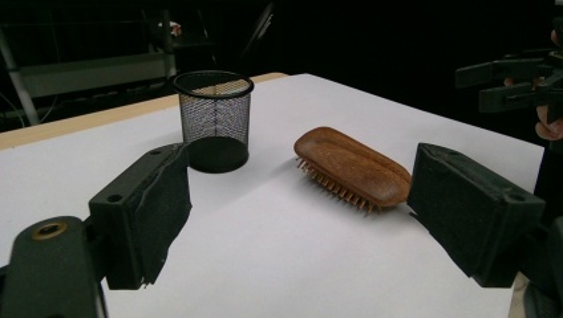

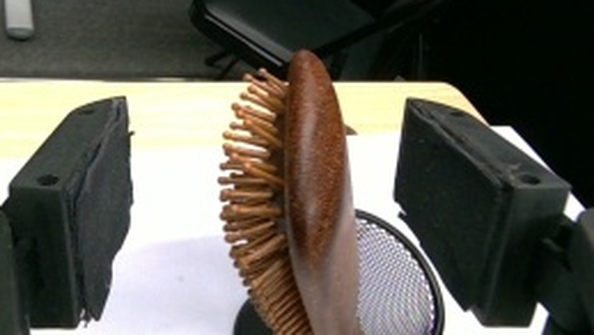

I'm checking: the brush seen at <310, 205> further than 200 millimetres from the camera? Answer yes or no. No
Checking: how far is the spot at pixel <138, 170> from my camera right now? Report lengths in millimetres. 371 millimetres
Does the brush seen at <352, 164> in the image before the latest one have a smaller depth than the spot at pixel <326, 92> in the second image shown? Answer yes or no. No
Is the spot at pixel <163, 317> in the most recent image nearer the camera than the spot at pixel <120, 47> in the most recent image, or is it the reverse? The spot at pixel <163, 317> in the most recent image
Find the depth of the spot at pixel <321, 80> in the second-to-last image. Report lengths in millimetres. 708 millimetres
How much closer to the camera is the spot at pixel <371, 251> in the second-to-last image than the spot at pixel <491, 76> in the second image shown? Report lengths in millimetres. 1116 millimetres
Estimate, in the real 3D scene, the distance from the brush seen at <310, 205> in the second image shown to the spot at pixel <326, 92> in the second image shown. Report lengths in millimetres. 41 millimetres
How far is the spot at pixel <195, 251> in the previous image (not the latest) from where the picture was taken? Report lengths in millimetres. 249 millimetres
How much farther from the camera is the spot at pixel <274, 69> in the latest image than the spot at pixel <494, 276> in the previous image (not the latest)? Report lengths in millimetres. 892 millimetres
